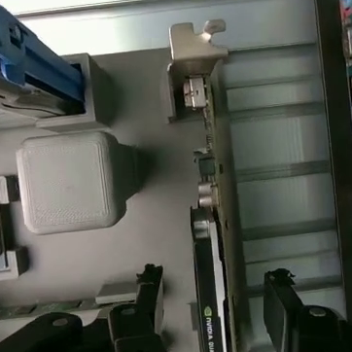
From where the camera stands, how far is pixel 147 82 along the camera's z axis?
0.817 ft

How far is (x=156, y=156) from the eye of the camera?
25.2 cm

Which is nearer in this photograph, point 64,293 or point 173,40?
point 173,40

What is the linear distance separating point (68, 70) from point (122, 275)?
13.7 centimetres

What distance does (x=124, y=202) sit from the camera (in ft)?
0.40

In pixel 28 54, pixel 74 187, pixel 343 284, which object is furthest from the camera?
pixel 343 284

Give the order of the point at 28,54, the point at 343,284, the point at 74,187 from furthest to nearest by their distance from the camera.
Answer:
1. the point at 343,284
2. the point at 28,54
3. the point at 74,187

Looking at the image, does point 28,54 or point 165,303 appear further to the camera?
point 165,303

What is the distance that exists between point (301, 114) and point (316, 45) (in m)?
0.05

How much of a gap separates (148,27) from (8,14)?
0.14 metres

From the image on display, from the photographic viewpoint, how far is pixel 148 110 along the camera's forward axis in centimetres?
25.0

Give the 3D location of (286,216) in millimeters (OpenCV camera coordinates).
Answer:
(75, 27, 256)

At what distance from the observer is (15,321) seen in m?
0.23

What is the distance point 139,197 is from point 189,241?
44 mm

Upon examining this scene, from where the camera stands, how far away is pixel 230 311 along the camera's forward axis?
0.588 ft

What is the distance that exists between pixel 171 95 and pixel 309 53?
10.4cm

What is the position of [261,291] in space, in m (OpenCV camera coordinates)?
(0.058, 0.079, 0.261)

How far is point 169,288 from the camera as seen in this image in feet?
0.84

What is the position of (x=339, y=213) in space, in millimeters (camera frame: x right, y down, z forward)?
(104, 24, 240)

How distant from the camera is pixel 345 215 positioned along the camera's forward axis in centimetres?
24.0

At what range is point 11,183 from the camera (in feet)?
0.81

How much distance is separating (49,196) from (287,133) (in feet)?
0.60

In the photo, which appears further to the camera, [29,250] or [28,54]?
[29,250]
